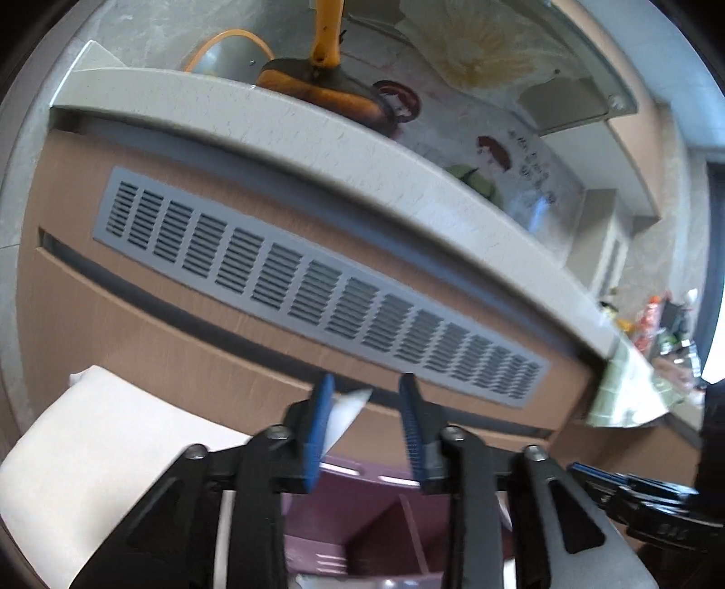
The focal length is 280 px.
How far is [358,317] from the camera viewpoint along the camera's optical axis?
0.847 ft

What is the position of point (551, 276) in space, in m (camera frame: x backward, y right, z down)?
(-0.264, 0.213, -0.034)

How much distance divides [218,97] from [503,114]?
1018 mm

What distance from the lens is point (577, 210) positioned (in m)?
0.901

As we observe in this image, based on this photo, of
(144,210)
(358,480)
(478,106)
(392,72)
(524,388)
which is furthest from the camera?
(478,106)

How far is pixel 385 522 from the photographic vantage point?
162 mm

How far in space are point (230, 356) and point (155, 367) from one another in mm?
94

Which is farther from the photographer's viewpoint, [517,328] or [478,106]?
[478,106]

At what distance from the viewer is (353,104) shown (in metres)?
0.348

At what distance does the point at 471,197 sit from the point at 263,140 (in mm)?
184

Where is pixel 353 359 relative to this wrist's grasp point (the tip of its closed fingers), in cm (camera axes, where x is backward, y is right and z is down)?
(-13.8, -0.9, 1.8)

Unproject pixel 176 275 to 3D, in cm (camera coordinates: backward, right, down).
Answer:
(-21.6, -17.3, -2.8)

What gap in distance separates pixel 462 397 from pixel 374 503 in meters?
0.184

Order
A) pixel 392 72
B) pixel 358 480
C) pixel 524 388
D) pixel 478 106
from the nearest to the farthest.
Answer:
pixel 358 480
pixel 524 388
pixel 392 72
pixel 478 106

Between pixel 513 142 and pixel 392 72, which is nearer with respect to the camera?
pixel 392 72

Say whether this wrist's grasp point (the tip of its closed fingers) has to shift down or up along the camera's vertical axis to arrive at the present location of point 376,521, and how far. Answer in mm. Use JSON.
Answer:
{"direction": "down", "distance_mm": 135}

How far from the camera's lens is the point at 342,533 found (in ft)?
0.570

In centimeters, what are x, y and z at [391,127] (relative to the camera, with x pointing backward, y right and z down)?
(-42.2, 4.9, -31.8)

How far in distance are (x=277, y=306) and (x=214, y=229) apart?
0.302 ft

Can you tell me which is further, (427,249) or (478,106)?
(478,106)

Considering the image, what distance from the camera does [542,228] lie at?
2.940 ft

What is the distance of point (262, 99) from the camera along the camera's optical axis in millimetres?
171

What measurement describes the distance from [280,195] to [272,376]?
17.3 centimetres

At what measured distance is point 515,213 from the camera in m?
0.863

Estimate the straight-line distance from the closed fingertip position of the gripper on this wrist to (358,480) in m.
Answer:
0.087

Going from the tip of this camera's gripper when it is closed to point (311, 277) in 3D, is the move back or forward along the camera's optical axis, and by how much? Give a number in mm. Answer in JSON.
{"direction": "forward", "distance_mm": 111}

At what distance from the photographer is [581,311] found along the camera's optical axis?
28.8 cm
